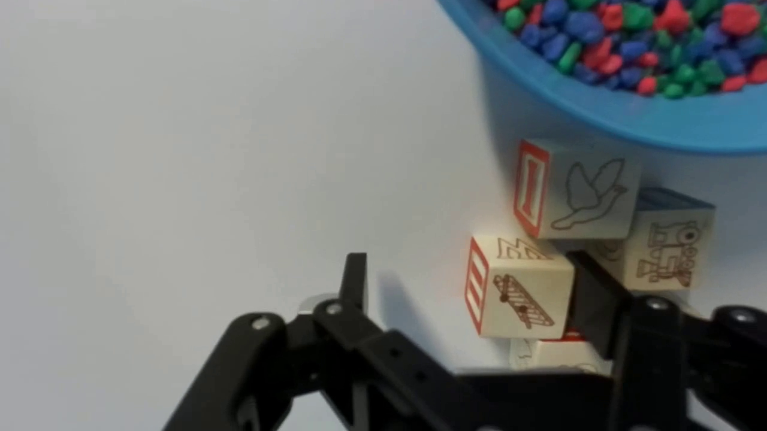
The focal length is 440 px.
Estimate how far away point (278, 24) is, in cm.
14.8
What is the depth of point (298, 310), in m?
0.185
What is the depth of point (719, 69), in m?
0.112
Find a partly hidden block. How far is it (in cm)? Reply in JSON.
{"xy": [559, 355], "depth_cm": 16.3}
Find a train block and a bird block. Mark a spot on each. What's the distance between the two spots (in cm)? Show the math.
Train block: at (672, 251), depth ~ 14.9 cm
Bird block: at (594, 194), depth ~ 14.1 cm
Difference in the image plane ~ 3.6 cm
Depth difference = 14.9 - 14.1 = 0.8 cm
Distance = sqrt(difference in the image plane**2 + depth difference**2) = sqrt(3.6**2 + 0.8**2) = 3.7 cm
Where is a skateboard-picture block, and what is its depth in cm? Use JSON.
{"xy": [524, 302], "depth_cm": 15.3}
